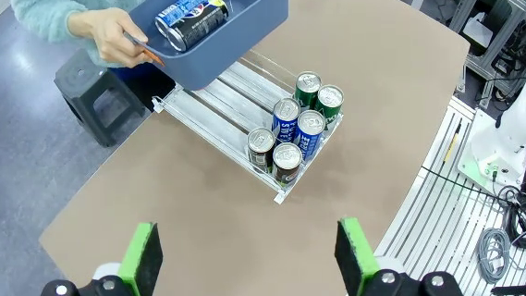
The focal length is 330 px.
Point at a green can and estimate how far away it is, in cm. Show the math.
Location: (308, 85)
Opposite edges: (296, 89), (317, 93)
Size in pixels = sqrt((317 - 296)^2 + (93 - 89)^2) = 21 px
Real size: about 4.3 cm
Distance = focal length * real size / size in pixels = 330 * 4.3 / 21 = 67.6 cm
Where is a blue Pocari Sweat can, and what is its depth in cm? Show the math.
Location: (286, 113)
Opposite edges: (273, 117), (297, 122)
Size in pixels = sqrt((297 - 273)^2 + (122 - 117)^2) = 25 px
Real size: about 4.7 cm
Distance = focal length * real size / size in pixels = 330 * 4.7 / 25 = 62.0 cm
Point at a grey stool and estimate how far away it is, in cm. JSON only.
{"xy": [82, 80], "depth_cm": 145.3}
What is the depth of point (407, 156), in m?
0.711
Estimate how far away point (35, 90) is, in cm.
197.3
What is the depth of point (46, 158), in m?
1.723
